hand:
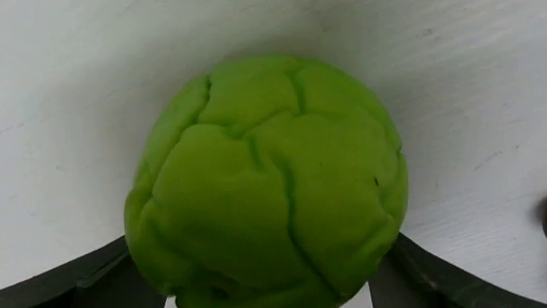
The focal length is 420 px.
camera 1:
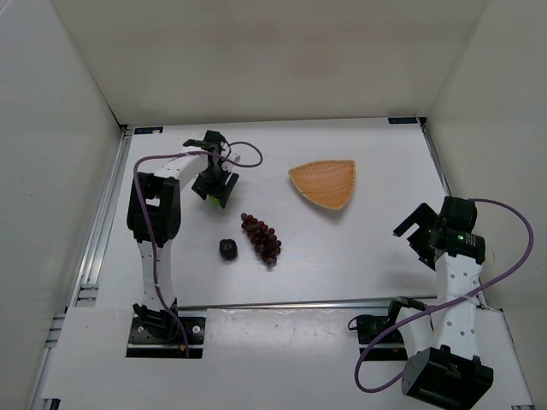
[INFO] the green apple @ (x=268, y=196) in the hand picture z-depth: 0.084 m
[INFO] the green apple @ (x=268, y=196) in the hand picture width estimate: 0.062 m
